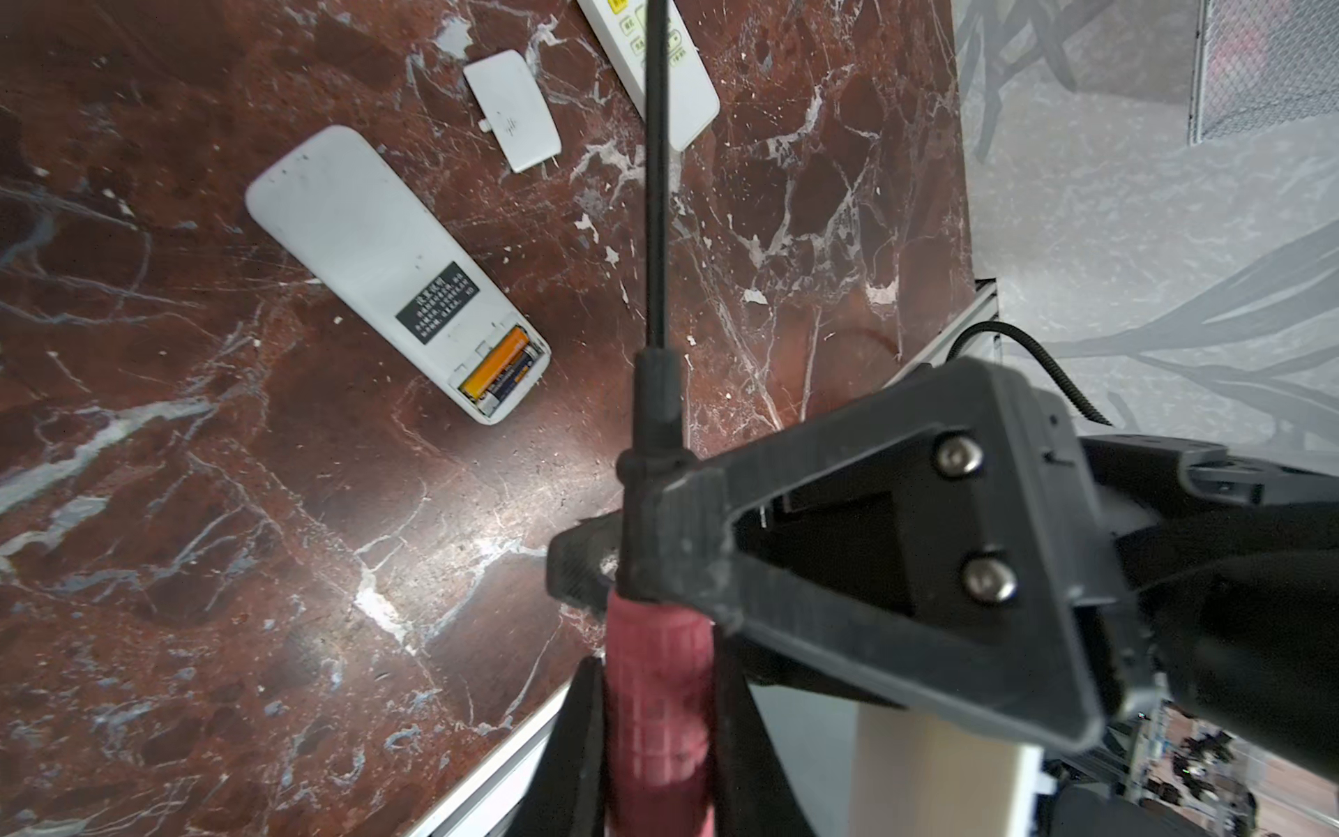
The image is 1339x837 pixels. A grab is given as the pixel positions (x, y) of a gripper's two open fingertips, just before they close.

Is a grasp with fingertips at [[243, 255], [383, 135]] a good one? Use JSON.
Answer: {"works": false, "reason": "off_balance"}

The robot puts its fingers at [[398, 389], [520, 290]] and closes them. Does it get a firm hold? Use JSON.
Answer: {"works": true}

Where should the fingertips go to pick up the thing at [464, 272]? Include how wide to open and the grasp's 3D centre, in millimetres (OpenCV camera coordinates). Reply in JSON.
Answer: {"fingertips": [[362, 355], [476, 242]], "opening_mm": 77, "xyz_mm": [-121, -56, 232]}

